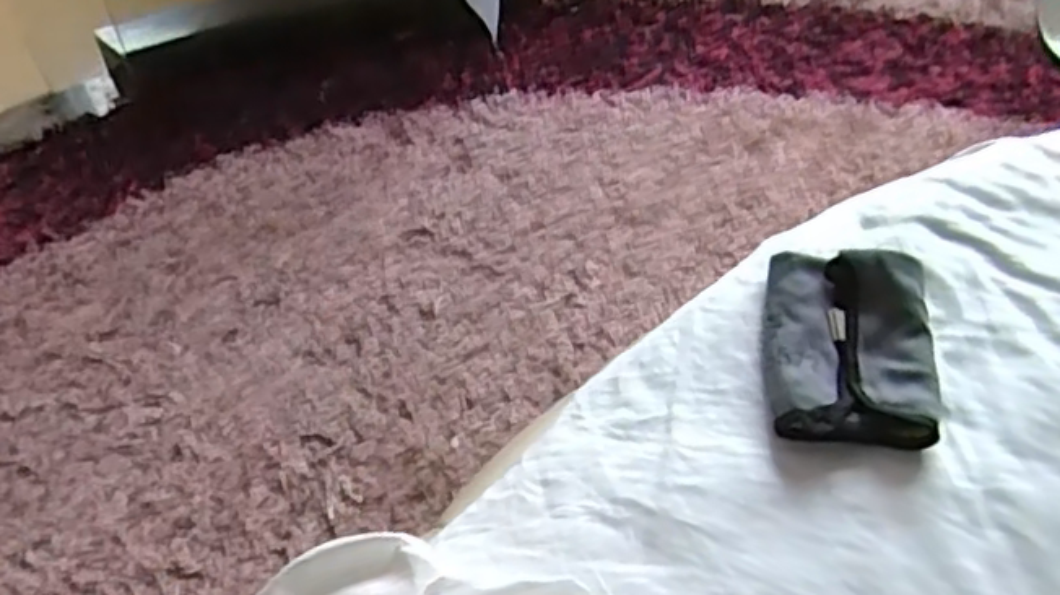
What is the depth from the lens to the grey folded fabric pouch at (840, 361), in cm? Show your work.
Opposite edges: (855, 249), (855, 442)
Physical size across the line of sight: about 13.0 cm
Apparent size = 442 - 249 = 193 px
Focal length: about 940 px
Depth = focal length * physical size / apparent size = 940 * 13.0 / 193 = 63.3 cm
